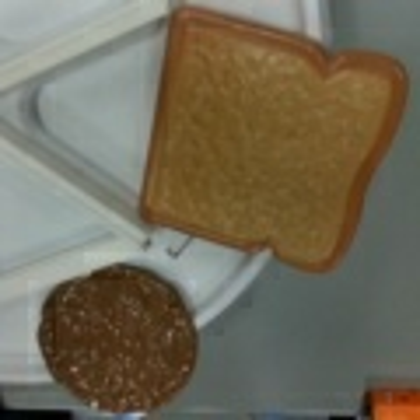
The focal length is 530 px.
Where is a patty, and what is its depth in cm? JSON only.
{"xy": [117, 337], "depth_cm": 24.0}
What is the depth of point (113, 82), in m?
0.20
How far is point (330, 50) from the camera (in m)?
0.19
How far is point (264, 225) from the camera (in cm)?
20.1
